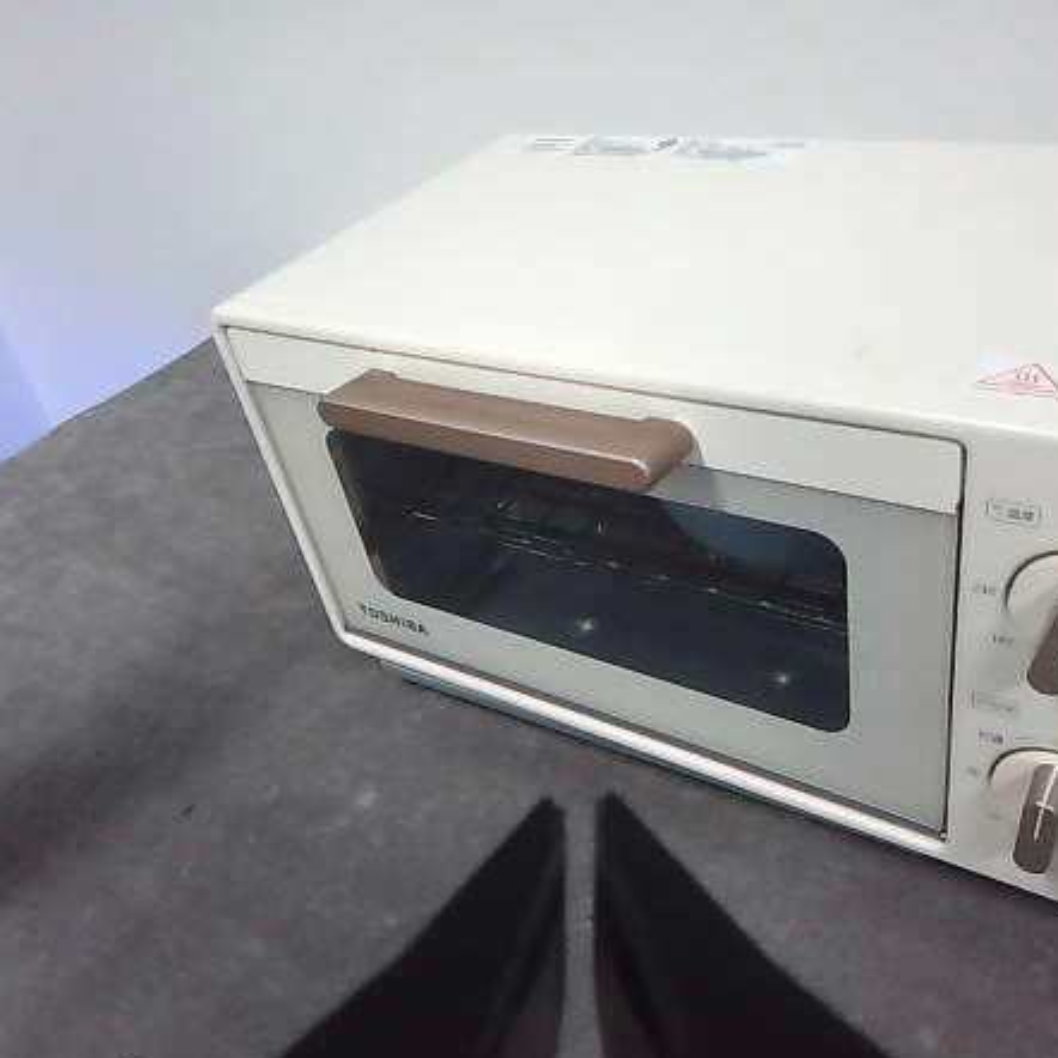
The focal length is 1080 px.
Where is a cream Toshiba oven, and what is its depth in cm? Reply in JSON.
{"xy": [824, 477], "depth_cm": 30.8}
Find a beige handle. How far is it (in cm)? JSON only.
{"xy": [537, 436], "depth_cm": 33.5}
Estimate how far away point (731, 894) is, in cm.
41.5
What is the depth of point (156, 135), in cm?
89.4
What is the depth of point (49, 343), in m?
1.088
